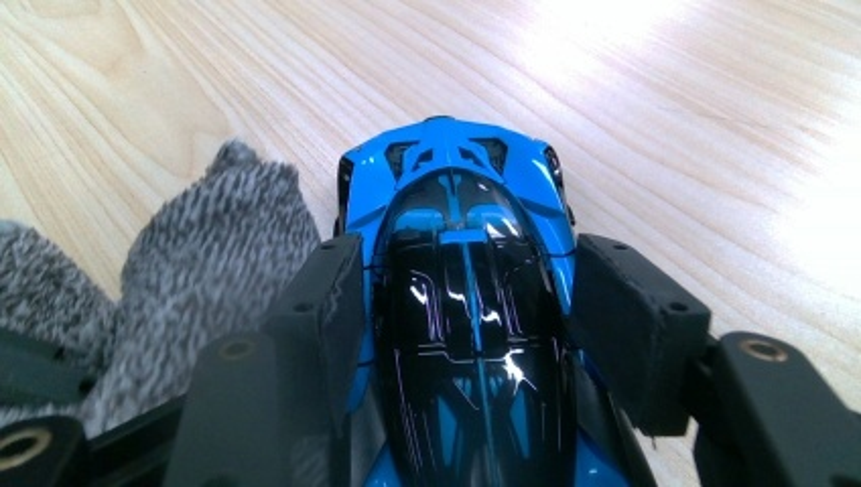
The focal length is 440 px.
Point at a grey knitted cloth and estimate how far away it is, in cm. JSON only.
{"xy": [222, 248], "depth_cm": 8.3}
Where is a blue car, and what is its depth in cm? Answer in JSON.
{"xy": [453, 205], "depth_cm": 10.4}
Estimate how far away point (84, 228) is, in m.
0.150
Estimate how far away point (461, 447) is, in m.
0.074
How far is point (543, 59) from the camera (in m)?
0.194
